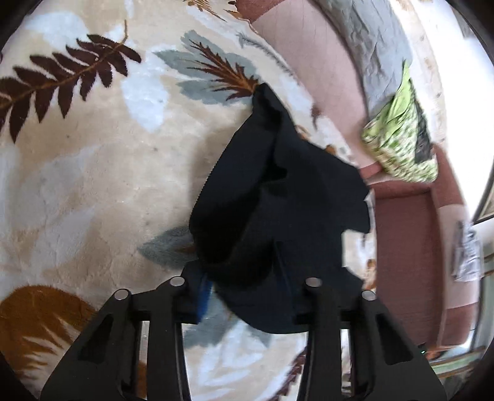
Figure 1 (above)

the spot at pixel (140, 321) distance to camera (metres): 0.061
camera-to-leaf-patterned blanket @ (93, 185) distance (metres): 0.079
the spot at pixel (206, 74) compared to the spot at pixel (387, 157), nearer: spot at pixel (206, 74)
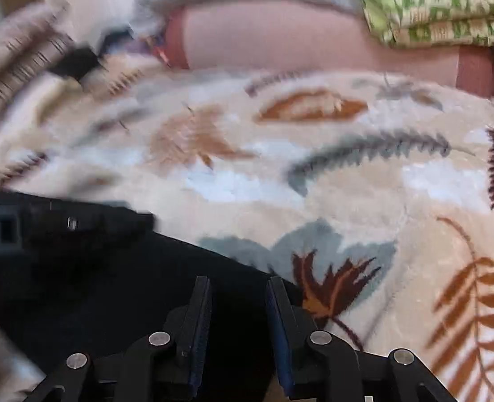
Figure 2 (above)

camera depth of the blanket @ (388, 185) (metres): 0.217
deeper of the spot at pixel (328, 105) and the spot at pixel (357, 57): spot at pixel (357, 57)
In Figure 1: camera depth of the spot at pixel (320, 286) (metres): 0.070
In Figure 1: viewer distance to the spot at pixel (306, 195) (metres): 0.211
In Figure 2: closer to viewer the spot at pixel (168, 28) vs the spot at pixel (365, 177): spot at pixel (365, 177)
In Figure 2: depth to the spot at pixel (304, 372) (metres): 0.067
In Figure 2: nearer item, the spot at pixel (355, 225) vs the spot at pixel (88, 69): spot at pixel (355, 225)
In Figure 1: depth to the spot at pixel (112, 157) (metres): 0.090
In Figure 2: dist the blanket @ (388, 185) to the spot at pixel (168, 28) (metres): 0.665
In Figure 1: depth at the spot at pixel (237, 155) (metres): 0.142
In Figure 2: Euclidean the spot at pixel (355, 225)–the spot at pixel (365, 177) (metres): 0.060
